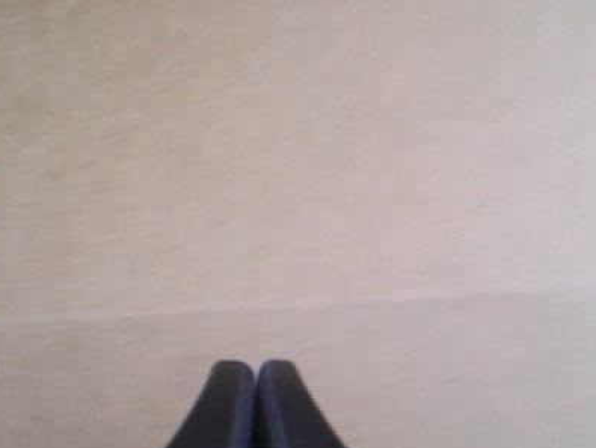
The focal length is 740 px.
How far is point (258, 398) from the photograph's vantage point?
0.10 meters

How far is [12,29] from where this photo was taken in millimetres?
308

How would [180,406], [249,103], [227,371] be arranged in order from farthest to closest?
[249,103], [180,406], [227,371]

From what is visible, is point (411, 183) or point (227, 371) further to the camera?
point (411, 183)

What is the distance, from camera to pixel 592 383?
9.39 inches

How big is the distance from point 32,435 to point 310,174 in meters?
0.13

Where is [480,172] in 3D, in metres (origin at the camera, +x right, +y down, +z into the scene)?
(0.065, -0.018, 0.274)

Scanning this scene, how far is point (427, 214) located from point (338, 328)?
5.3cm

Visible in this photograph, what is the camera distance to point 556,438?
0.757 feet

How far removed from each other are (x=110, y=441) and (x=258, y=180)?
104mm

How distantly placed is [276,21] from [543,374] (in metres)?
0.17

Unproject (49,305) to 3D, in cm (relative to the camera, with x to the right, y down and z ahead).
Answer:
(-8.5, 2.8, 24.9)

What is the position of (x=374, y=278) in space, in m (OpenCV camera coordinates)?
(0.026, 0.018, 0.254)

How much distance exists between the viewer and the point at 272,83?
0.29 metres

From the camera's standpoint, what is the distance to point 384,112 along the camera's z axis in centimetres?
28.7

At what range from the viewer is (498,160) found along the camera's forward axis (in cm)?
27.6

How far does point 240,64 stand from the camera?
29.9cm

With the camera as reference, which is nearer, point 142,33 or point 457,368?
point 457,368

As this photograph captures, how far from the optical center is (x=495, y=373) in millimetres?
240

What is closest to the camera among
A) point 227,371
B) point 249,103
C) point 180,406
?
point 227,371

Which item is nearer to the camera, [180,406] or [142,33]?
[180,406]

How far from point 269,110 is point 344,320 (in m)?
0.09

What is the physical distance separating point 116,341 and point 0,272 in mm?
50
